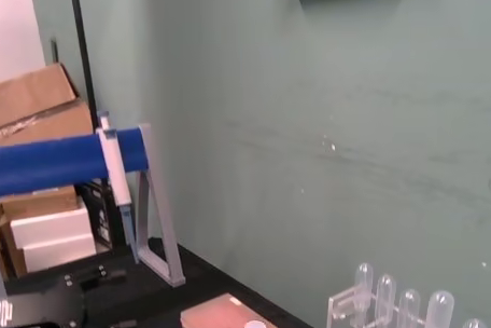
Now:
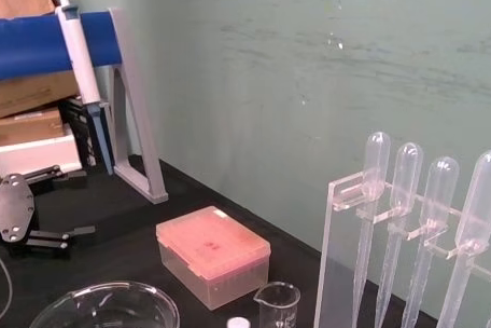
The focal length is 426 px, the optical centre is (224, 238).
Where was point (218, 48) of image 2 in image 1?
[224, 140]
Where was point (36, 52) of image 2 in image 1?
[79, 164]
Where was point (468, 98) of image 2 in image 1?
[443, 198]
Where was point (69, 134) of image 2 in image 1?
[82, 207]
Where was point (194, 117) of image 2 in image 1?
[202, 197]
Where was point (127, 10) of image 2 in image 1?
[142, 102]
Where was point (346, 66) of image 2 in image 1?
[338, 164]
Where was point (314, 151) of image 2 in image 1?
[313, 234]
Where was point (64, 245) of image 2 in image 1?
out of view
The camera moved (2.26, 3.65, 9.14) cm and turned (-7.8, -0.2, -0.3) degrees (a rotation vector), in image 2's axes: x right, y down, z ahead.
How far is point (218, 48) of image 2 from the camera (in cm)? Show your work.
In image 1: (224, 140)
Lens distortion: small
With the camera's turn undone = (224, 140) rotated by (7.8, 0.2, 0.3) degrees = (226, 77)
Disparity in y = 77 - 48 = 29 px
Pixels from centre = 77 - 238 = -161 px
Depth = (focal length · move down - pixels from centre · move ahead) / disparity = (426 · 3.65 - (-161) · 9.14) / 29 = (1554.9 - (-1471.54)) / 29 = 3026.44 / 29 = 104.4 cm
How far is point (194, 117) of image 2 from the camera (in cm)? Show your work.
In image 1: (202, 197)
Lens distortion: small
With the camera's turn undone = (202, 197) rotated by (7.8, 0.2, 0.3) degrees = (203, 137)
Disparity in y = 137 - 117 = 20 px
Pixels from centre = 137 - 238 = -101 px
Depth = (focal length · move down - pixels from centre · move ahead) / disparity = (426 · 3.65 - (-101) · 9.14) / 20 = (1554.9 - (-923.14)) / 20 = 2478.04 / 20 = 123.9 cm
